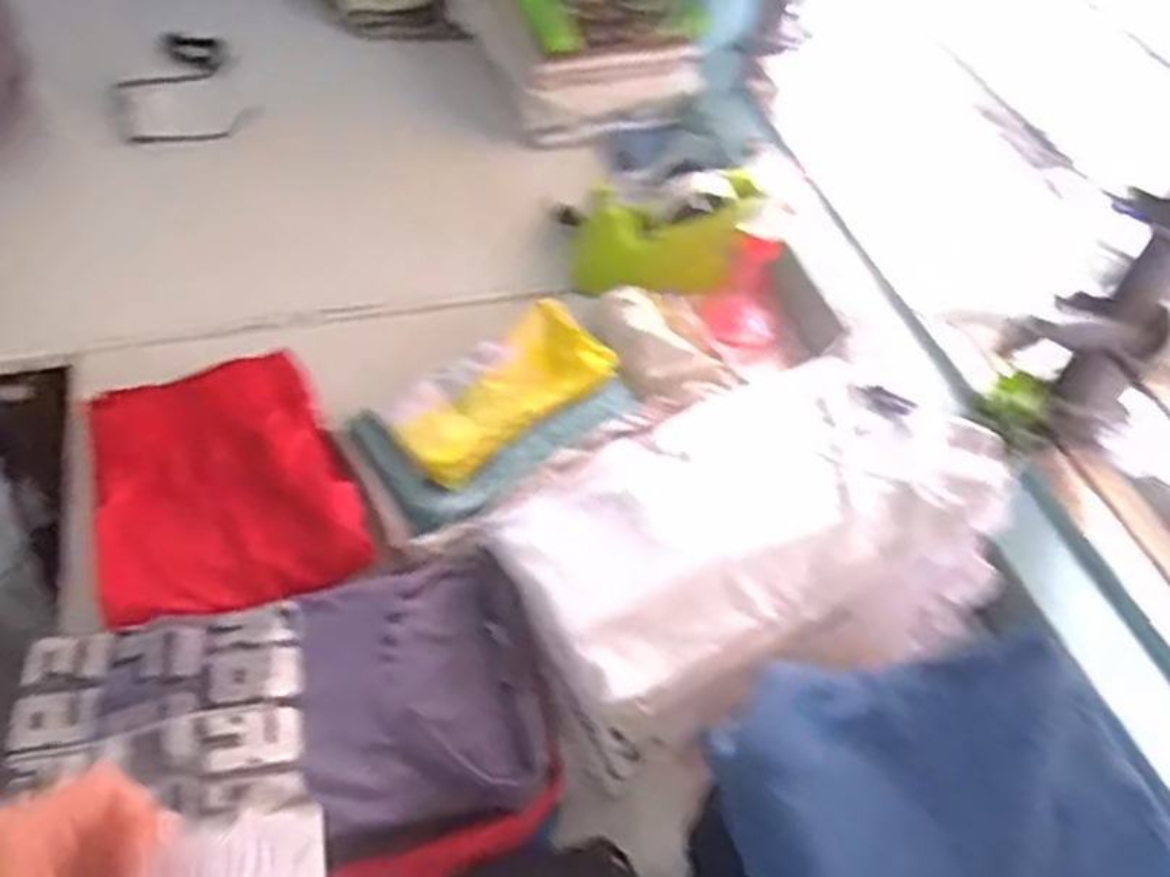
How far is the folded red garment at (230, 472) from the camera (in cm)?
76.9
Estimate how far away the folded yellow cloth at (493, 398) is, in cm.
80.0
